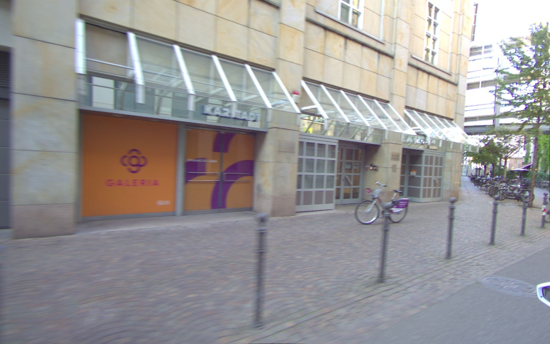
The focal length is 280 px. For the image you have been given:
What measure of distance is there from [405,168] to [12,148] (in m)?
13.7

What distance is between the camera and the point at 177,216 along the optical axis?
7163 millimetres

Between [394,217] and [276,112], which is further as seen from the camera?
[394,217]

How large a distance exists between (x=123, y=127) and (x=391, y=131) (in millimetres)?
8959

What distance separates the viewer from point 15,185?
4721mm

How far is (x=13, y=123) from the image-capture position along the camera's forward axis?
464 centimetres

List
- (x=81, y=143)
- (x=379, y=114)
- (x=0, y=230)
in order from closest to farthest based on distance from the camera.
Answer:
(x=0, y=230)
(x=81, y=143)
(x=379, y=114)

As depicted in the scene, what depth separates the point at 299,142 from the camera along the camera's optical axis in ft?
28.8

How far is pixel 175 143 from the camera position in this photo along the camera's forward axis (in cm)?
715

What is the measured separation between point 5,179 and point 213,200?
427 centimetres

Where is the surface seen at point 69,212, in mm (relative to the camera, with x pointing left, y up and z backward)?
(3812, -675, -5167)

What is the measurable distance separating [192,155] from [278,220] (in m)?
2.83

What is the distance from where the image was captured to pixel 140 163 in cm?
675

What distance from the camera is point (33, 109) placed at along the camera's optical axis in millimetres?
4760

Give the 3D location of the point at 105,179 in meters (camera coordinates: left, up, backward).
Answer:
(3.87, -0.12, -6.37)

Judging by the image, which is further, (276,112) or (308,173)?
(308,173)

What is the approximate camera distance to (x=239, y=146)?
8.28 meters

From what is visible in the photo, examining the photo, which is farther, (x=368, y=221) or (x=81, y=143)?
(x=368, y=221)

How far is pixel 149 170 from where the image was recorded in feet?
22.6

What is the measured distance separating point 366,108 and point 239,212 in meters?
5.19

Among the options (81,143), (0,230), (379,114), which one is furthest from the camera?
(379,114)

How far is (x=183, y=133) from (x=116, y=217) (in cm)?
248

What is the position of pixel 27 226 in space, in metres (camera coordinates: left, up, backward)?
(4.26, -0.86, -4.82)
